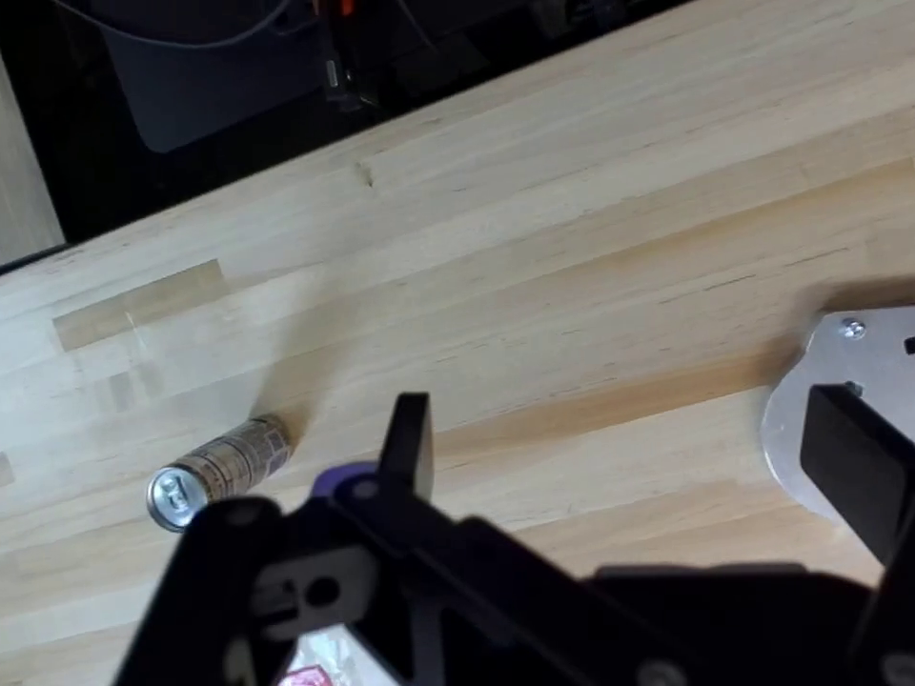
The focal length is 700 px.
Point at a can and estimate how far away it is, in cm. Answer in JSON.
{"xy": [219, 472], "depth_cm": 53.1}
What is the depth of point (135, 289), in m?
0.641
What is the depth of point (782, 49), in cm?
50.4
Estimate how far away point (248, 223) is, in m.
0.607
